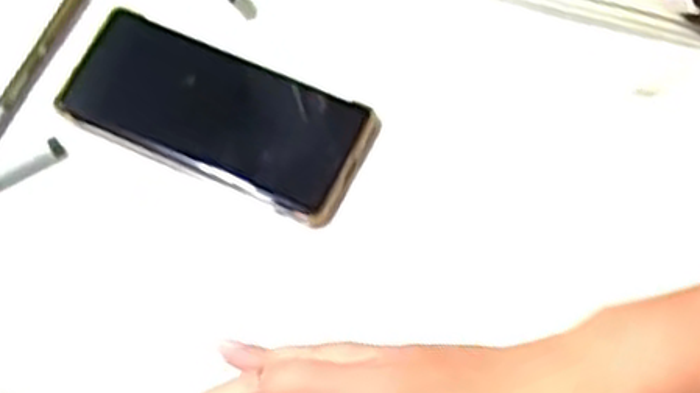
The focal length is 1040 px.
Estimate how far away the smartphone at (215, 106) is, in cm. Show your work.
Opposite edges: (83, 54), (358, 172)
True span parallel to the image plane ≈ 16.3 cm
Apparent span = √((358 − 83)² + (172 − 54)²) = 299 px
Distance = focal length × true span / apparent span = 1040 × 16.3 / 299 = 56.7 cm
